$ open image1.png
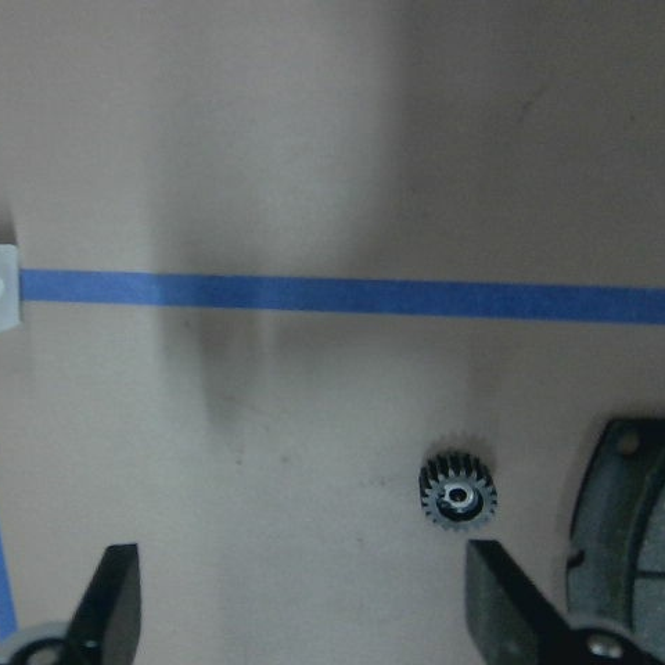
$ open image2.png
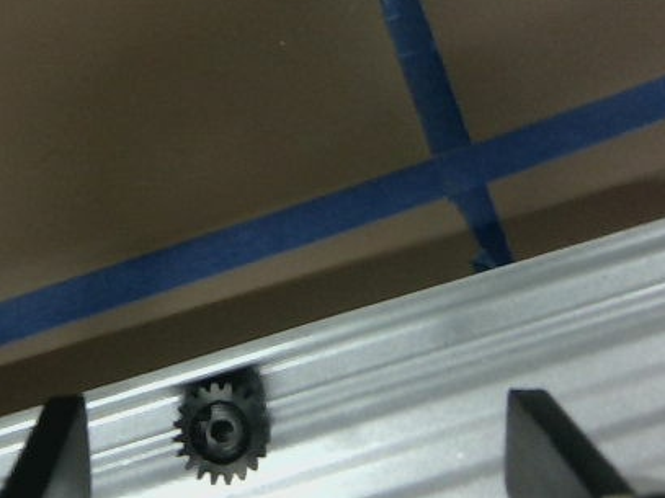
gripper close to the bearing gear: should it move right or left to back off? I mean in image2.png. Right
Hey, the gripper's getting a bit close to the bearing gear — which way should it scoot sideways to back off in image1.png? Left
